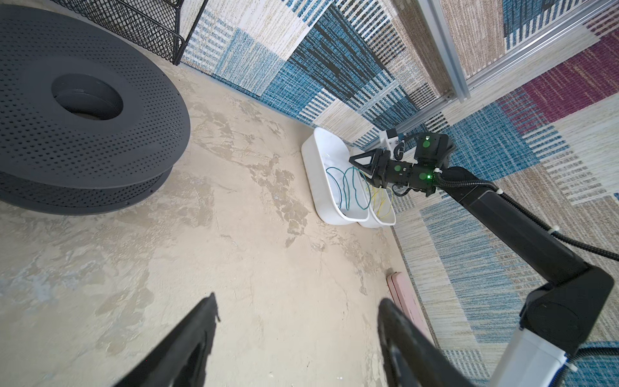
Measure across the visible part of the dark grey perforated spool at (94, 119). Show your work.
Actual span ≈ 20.8 cm
Edges: (94, 26), (94, 213)
Span in the image = 213 - 26 = 187 px
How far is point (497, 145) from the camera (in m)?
0.67
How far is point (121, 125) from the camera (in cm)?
24.0
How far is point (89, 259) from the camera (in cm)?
22.5
